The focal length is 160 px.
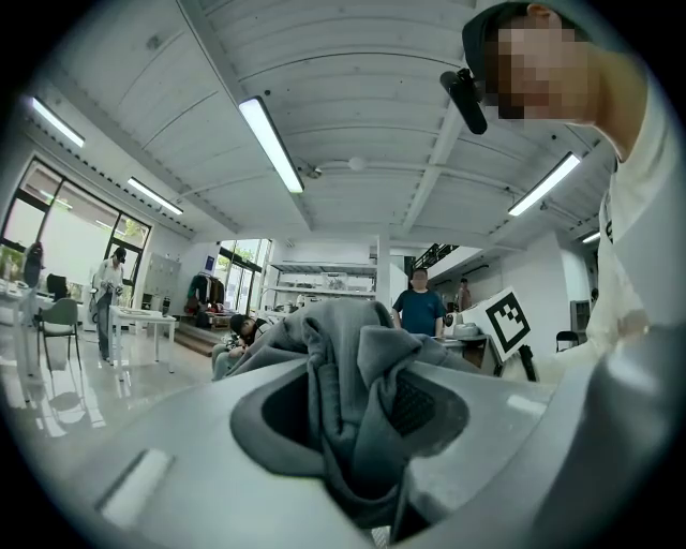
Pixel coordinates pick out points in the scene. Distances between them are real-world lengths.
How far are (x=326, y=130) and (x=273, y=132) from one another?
0.57 m

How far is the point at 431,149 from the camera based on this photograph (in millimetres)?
1391

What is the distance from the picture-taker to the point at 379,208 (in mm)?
2594

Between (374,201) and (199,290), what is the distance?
195.32 inches

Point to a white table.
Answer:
(139, 317)

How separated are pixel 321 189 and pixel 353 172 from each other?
596 millimetres

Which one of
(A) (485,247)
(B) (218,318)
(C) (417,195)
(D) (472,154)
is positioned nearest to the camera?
(D) (472,154)

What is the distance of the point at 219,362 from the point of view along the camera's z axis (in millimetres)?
1263

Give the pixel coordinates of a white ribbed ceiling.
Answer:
[354, 95]

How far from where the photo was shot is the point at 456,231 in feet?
9.50

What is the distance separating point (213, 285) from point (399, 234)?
528.0 cm

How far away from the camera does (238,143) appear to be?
1376 millimetres

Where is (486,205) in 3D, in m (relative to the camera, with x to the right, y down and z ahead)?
(2.272, -1.149, 2.006)

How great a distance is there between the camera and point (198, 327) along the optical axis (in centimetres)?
311.4

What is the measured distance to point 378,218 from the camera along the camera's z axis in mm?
2881

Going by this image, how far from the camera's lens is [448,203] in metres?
2.19

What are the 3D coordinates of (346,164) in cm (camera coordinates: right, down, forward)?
(1.7, -138.1, 177.0)

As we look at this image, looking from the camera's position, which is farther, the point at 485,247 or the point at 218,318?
the point at 218,318

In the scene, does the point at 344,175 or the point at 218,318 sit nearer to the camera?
the point at 344,175
